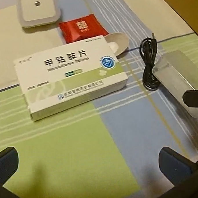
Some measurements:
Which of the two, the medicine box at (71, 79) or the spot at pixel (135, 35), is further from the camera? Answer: the spot at pixel (135, 35)
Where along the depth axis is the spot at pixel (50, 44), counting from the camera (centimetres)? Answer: 29.9 centimetres
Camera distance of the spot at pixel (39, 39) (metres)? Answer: 0.302 metres
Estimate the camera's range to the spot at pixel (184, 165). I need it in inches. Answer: 4.1 inches
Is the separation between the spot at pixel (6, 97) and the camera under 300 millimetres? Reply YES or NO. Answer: YES
